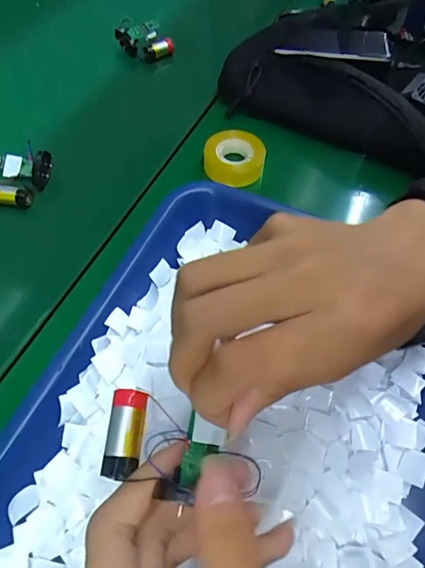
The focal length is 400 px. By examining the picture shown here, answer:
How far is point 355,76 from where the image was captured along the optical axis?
36.9 cm

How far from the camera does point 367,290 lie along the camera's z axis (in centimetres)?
15.2

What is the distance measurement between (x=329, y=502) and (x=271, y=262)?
0.520ft

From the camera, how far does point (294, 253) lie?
6.29 inches

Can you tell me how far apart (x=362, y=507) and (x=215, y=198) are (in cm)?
23.7

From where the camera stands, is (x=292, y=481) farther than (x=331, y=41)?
No

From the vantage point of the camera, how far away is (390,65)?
1.351 feet

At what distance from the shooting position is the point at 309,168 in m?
0.454

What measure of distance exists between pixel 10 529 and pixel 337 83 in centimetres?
43.0

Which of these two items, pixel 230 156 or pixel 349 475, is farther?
pixel 230 156

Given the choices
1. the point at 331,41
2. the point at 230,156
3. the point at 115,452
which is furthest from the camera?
the point at 331,41

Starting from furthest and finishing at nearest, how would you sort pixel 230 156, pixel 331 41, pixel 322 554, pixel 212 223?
pixel 331 41 > pixel 230 156 > pixel 212 223 > pixel 322 554

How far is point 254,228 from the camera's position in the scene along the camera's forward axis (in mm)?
328

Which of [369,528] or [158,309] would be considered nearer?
[369,528]

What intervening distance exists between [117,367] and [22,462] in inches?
2.92

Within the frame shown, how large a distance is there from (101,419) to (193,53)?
3.275 feet

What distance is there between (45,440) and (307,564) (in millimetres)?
163

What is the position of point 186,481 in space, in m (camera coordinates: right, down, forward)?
(-0.011, 0.083, 0.166)

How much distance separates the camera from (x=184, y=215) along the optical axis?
0.326m

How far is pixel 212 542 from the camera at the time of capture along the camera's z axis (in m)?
0.133

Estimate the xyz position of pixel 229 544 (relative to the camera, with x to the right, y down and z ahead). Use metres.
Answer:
(0.006, 0.088, 0.133)

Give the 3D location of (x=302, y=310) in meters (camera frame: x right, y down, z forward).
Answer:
(0.033, 0.010, 0.144)

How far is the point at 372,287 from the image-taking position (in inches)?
6.11
